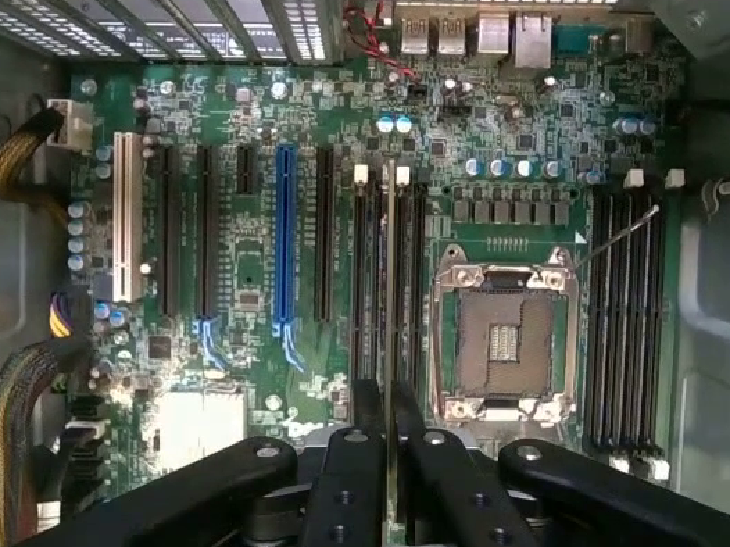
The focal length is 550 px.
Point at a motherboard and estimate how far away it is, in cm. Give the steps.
Location: (289, 233)
Edges: (71, 282), (678, 231)
Span in pixels = √((678 - 71)² + (282 - 231)²) = 609 px
Physical span ≈ 32.3 cm
Distance = focal length × physical span / span in pixels = 550 × 32.3 / 609 = 29.2 cm
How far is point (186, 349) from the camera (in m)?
0.293
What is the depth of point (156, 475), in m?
0.294
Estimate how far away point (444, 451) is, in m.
0.102
